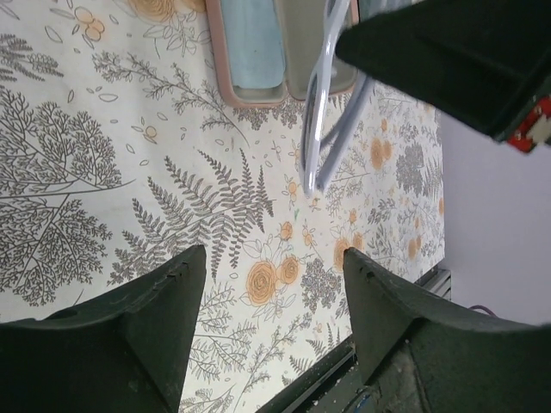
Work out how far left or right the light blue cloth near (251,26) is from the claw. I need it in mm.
21 mm to the left.
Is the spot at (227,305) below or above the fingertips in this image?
In the image, the spot at (227,305) is below the fingertips.
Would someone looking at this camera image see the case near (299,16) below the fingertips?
No.
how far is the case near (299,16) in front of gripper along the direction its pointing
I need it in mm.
Looks like 230 mm.
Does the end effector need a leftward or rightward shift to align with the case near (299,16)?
I'd say right.
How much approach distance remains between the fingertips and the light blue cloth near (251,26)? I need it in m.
The light blue cloth near (251,26) is 0.219 m ahead.
